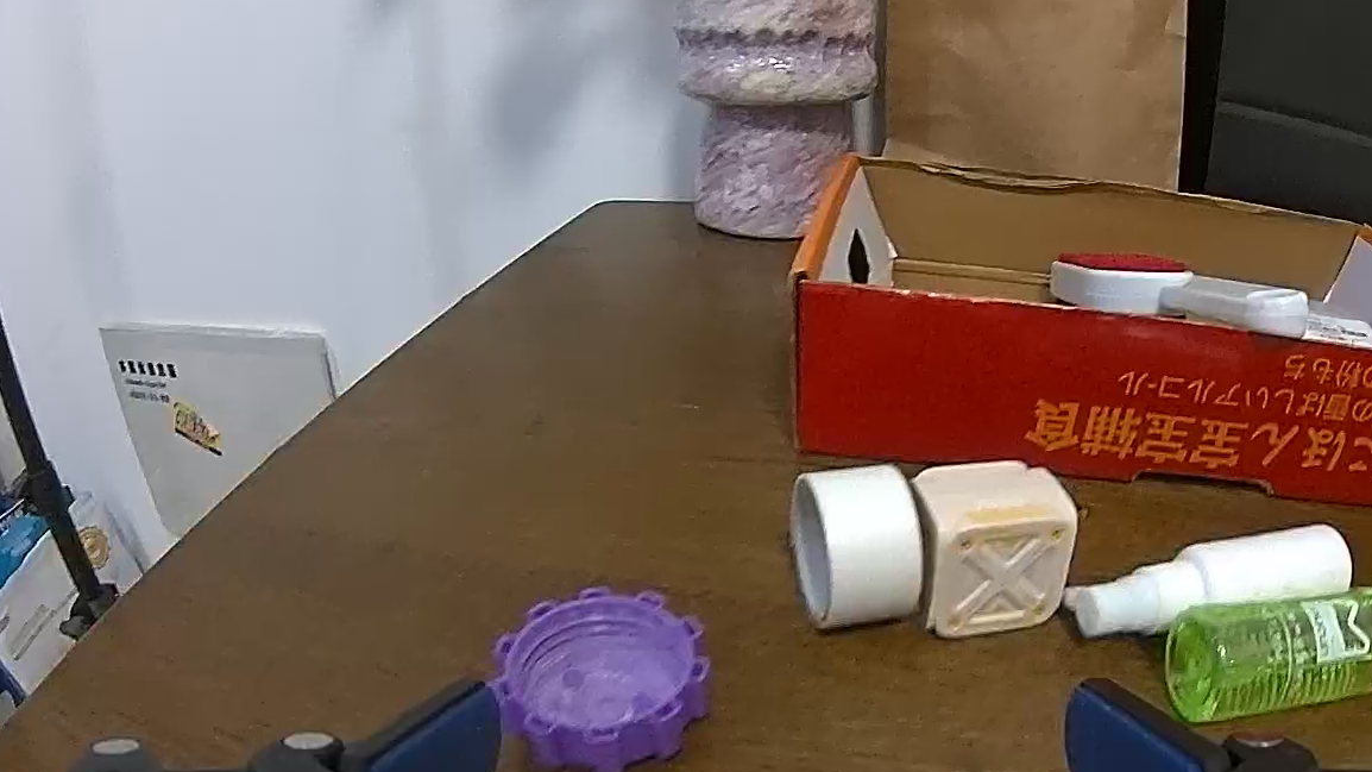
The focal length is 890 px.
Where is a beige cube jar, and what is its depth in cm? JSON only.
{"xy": [995, 550], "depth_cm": 24.2}
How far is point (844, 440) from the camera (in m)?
0.337
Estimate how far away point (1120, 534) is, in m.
0.301
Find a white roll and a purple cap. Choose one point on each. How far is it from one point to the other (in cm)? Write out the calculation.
White roll: at (856, 546), depth ≈ 23.4 cm
Purple cap: at (600, 681), depth ≈ 22.1 cm
Offset in the image plane ≈ 7.4 cm
Depth offset = 23.4 - 22.1 = 1.3 cm
Straight-line distance = √(offset in the image plane² + depth offset²) = √(7.4² + 1.3²) = 7.5 cm
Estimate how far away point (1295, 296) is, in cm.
27.3
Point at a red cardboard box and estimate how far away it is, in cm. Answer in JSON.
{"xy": [1159, 419], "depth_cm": 30.9}
